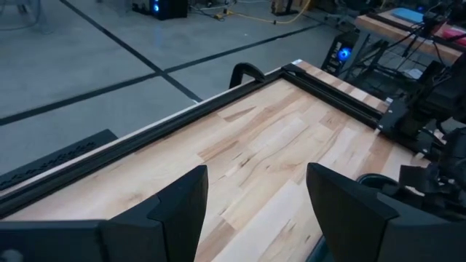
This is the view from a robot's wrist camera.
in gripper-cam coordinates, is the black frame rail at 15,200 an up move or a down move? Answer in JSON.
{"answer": "down"}
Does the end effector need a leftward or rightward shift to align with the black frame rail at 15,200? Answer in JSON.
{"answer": "left"}
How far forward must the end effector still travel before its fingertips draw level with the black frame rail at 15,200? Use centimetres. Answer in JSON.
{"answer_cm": 16.0}
